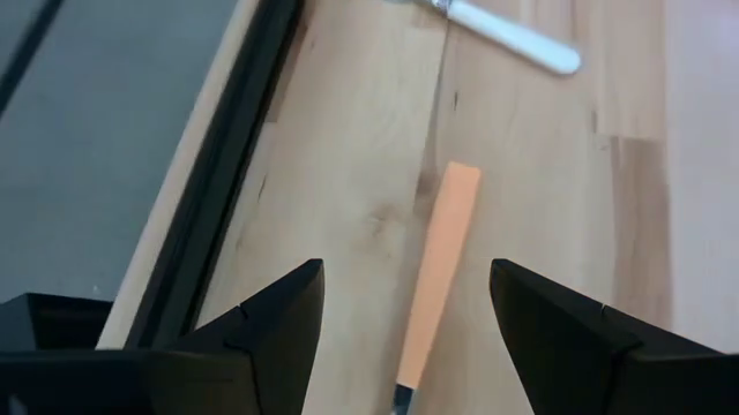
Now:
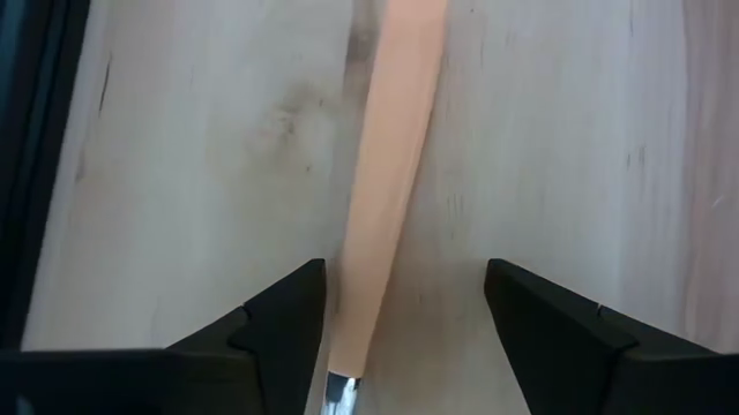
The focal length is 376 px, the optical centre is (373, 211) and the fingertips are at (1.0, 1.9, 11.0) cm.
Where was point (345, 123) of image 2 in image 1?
[414, 232]
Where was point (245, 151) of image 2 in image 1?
[348, 241]
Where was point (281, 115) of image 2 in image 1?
[372, 220]
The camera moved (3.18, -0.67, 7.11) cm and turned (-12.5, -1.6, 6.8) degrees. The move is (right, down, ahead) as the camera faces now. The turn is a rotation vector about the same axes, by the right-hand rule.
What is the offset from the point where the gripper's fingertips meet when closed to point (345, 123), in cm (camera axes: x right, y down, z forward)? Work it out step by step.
Same point in image 1: (414, 232)
Lens distortion: small
Without the rotation = (414, 232) rotated by (12.5, 1.6, -6.8) degrees = (423, 144)
Parallax in x = 423 - 345 = 78 px
Pixels from centre = 423 - 373 = 50 px
Depth = (focal length * move right - pixels from centre * move ahead) / parallax = (376 * 3.18 - 50 * 7.11) / 78 = (1195.68 - 355.5) / 78 = 840.18 / 78 = 10.8 cm
Right of the camera = (x - centre x) * depth / focal length = (345 - 373) * 10.8 / 376 = -0.8 cm
Down from the camera = (y - centre y) * depth / focal length = (123 - 211) * 10.8 / 376 = -2.5 cm
Offset = (right, down, depth) - fingertips = (-0.8, -2.5, 10.8) - (1.0, 1.9, 11.0) = (-1.8, -4.4, -0.2) cm
Between the fingers? no
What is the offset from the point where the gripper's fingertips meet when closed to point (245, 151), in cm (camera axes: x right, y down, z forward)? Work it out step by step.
Same point in image 1: (348, 241)
Lens distortion: small
Without the rotation = (348, 241) rotated by (12.5, 1.6, -6.8) degrees = (357, 161)
Parallax in x = 357 - 245 = 112 px
Pixels from centre = 357 - 373 = -16 px
Depth = (focal length * move right - pixels from centre * move ahead) / parallax = (376 * 3.18 - (-16) * 7.11) / 112 = (1195.68 - (-113.76)) / 112 = 1309.44 / 112 = 11.7 cm
Right of the camera = (x - centre x) * depth / focal length = (245 - 373) * 11.7 / 376 = -4.0 cm
Down from the camera = (y - centre y) * depth / focal length = (151 - 211) * 11.7 / 376 = -1.9 cm
Offset = (right, down, depth) - fingertips = (-4.0, -1.9, 11.7) - (1.0, 1.9, 11.0) = (-5.0, -3.8, 0.7) cm
Between the fingers? no
